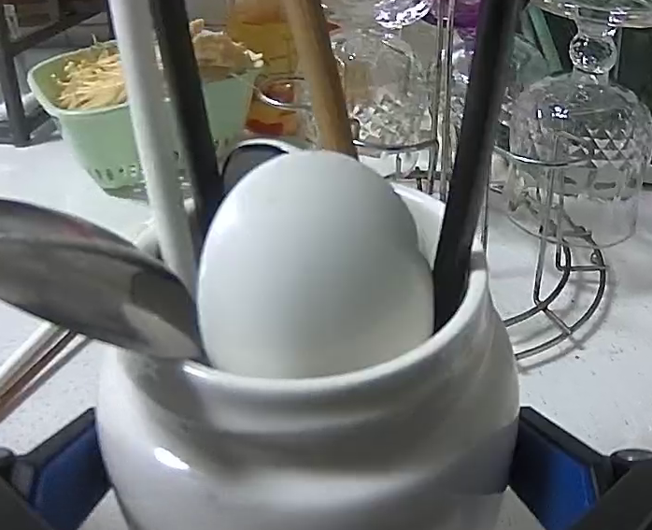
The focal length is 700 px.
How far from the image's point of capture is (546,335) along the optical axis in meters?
0.259

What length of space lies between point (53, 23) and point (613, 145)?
1.274 ft

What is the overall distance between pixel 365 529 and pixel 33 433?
17.3 centimetres

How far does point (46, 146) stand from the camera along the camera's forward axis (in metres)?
0.412

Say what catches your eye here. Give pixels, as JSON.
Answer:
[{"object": "steel spoon", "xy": [45, 256]}, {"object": "pale ceramic spoon", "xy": [316, 265]}, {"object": "green basket", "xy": [114, 118]}]

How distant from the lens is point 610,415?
0.226 m

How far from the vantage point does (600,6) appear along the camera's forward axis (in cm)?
24.1

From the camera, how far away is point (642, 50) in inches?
13.13

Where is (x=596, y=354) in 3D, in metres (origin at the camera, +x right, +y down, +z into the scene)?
(0.104, 0.034, 0.249)

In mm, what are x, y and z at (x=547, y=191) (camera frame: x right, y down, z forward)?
(96, -32, 286)

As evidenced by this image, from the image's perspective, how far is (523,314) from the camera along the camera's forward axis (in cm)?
26.6

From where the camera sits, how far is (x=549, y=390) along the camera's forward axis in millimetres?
236

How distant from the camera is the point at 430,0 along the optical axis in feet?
0.904
